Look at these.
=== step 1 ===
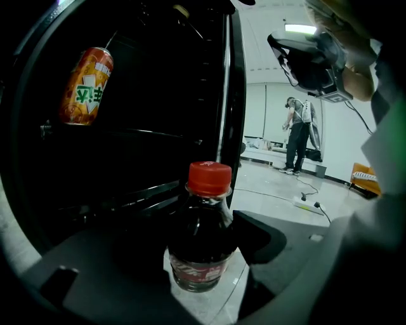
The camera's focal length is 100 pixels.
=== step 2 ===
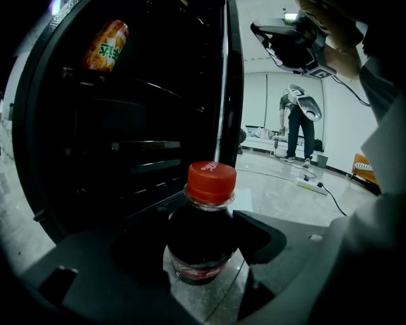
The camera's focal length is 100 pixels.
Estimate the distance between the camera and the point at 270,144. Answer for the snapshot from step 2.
232 centimeters.

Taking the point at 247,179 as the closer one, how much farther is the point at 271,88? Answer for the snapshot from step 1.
135 centimeters.

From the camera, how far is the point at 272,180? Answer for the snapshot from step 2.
47 centimeters.

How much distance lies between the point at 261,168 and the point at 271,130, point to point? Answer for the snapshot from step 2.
246 centimeters.

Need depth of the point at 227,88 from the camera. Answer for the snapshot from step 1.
23 centimeters.

